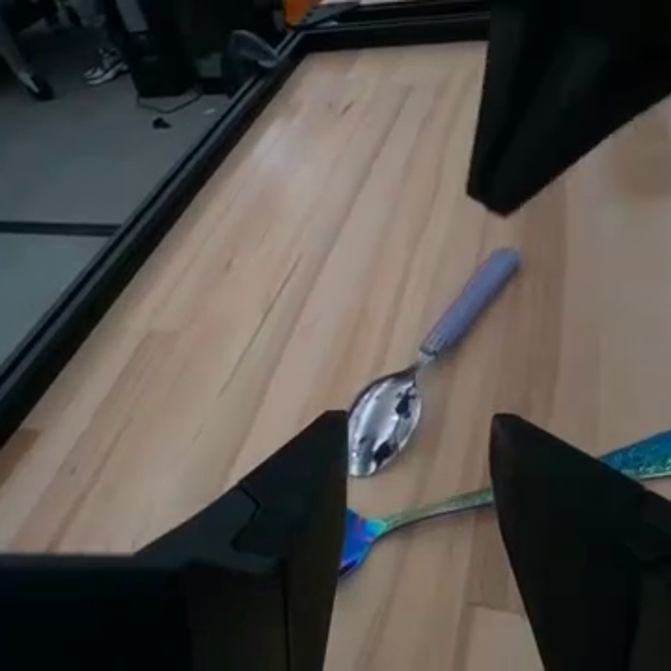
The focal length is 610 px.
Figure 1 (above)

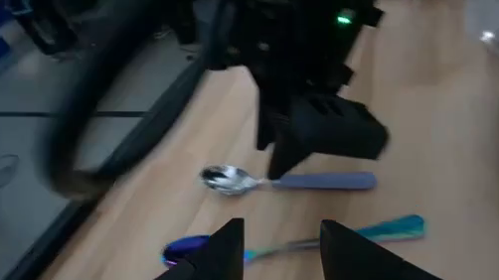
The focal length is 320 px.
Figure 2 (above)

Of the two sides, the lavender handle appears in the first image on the right.
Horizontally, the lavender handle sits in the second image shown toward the right.
